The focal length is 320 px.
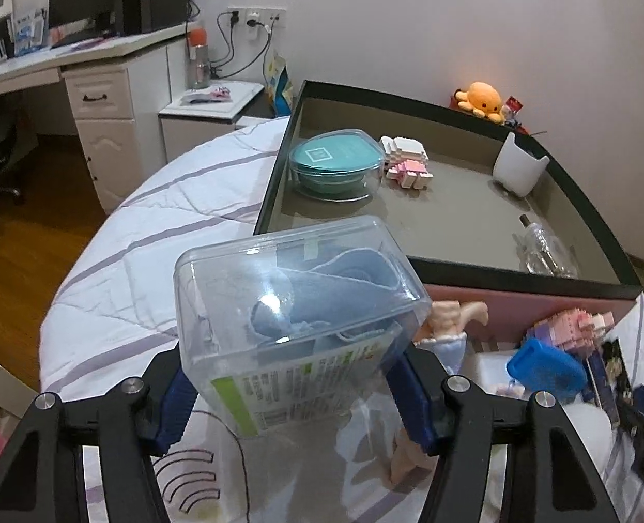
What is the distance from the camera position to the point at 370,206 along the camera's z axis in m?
0.239

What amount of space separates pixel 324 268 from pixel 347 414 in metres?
0.092

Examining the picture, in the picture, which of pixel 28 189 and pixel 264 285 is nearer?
pixel 264 285

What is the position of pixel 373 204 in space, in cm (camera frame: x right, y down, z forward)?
(4.0, -4.3, 24.2)

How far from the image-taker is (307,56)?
3.620 ft

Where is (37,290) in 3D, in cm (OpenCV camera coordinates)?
(-106.2, 13.6, 84.4)

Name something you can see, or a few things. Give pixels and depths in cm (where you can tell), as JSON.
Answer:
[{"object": "tray", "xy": [455, 215], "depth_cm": 25.2}, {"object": "bed", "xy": [196, 220], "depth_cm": 20.6}, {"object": "clear box", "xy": [300, 323]}]

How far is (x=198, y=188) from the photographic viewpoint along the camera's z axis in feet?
0.753

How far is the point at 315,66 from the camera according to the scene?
113.1 cm

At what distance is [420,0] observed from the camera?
876 millimetres

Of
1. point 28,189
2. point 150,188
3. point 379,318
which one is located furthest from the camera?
point 28,189

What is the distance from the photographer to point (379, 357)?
0.281ft

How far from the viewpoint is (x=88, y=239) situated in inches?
41.43

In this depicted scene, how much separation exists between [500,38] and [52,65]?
171.6 centimetres

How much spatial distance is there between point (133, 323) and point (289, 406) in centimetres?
10.4

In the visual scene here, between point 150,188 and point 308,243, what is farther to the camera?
point 150,188

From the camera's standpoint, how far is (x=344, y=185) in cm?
22.3

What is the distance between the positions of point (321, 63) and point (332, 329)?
1.333 meters
